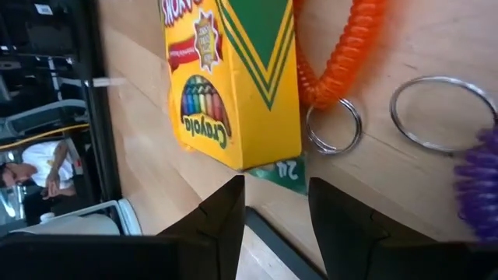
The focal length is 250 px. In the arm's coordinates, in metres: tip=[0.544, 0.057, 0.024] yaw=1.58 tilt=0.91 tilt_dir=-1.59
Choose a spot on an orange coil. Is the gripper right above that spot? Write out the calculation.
Orange coil: at (342, 54)
Going straight down, the gripper lands at: (279, 184)
Gap right in the picture ≈ 0.021 m
Gap up in the picture ≈ 0.054 m
Picture right, in the arm's axes = (cos(yaw), sin(yaw)) = (cos(1.58), sin(1.58)) = (-0.009, 1.000)
Picture up, in the arm's axes = (-sin(yaw), cos(yaw)) = (-1.000, -0.009)
Move = gap right * picture right + gap up * picture up = 0.021 * (-0.009, 1.000) + 0.054 * (-1.000, -0.009) = (-0.054, 0.021) m
Target = tip + move = (0.544, 0.057) + (-0.054, 0.021) = (0.490, 0.078) m
Distance to move = sqrt((-0.054)^2 + 0.021^2) = 0.058 m
Lined up (within 0.02 m)? 0.058 >= 0.02, so no
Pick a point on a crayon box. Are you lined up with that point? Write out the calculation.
Crayon box: at (234, 86)
Going straight down, the gripper lands at: (279, 184)
Gap right in the picture ≈ -0.001 m
Gap up in the picture ≈ 0.044 m
Picture right, in the arm's axes = (cos(yaw), sin(yaw)) = (cos(1.58), sin(1.58)) = (-0.009, 1.000)
Picture up, in the arm's axes = (-sin(yaw), cos(yaw)) = (-1.000, -0.009)
Move = gap right * picture right + gap up * picture up = -0.001 * (-0.009, 1.000) + 0.044 * (-1.000, -0.009) = (-0.044, -0.001) m
Target = tip + move = (0.544, 0.057) + (-0.044, -0.001) = (0.500, 0.056) m
Distance to move = sqrt((-0.044)^2 + (-0.001)^2) = 0.044 m
Lined up (within 0.02 m)? 0.044 >= 0.02, so no
